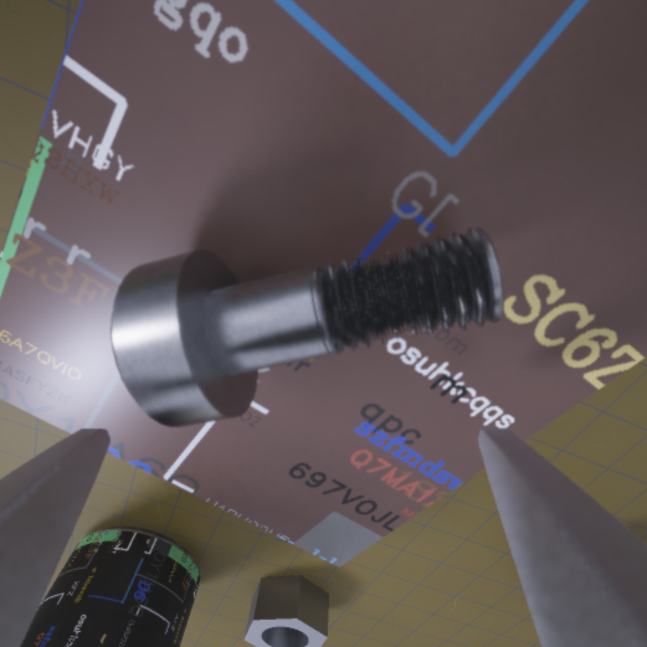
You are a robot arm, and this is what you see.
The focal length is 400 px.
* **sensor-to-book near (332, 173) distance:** 9.0 centimetres
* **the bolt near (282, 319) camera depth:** 7.7 centimetres
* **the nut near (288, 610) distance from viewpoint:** 19.4 centimetres
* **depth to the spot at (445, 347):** 11.0 centimetres
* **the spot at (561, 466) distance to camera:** 15.9 centimetres
